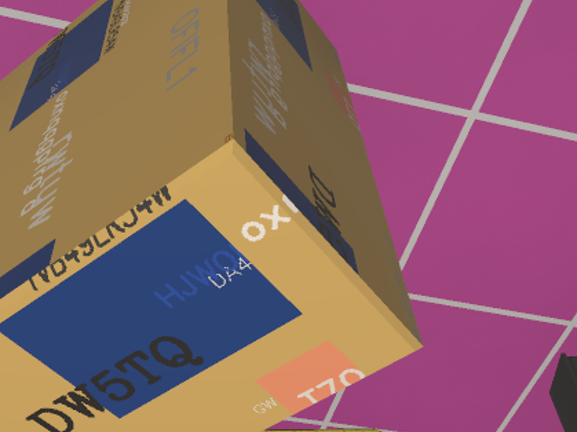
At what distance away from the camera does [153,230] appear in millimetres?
78

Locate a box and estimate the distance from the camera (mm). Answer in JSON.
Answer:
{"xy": [99, 274], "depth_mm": 80}

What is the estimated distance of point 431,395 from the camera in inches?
8.49

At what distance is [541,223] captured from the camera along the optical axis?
184mm

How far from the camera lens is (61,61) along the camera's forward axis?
13.2 centimetres

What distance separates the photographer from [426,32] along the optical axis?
15.4 cm

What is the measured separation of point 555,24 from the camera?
0.509ft

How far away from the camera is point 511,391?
0.712ft

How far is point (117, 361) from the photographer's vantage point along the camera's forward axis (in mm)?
88
